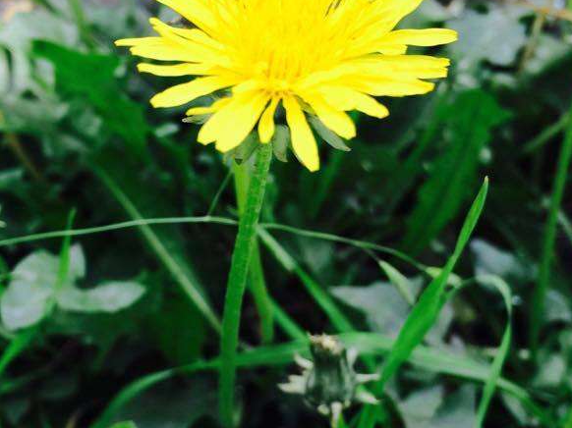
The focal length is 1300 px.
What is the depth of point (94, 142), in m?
0.231
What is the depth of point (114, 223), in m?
0.238
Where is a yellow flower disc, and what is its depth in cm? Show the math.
Position in the image: (288, 37)
Endpoints: (120, 40), (456, 37)
Size in pixels = sqrt((456 - 120)^2 + (40 - 37)^2) = 336 px
Real size ≈ 4.2 cm
Distance from the camera = focal length * real size / size in pixels = 1300 * 4.2 / 336 = 16.2 cm
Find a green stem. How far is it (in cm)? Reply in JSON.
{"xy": [559, 197], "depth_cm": 21.9}
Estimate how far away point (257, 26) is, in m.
0.164
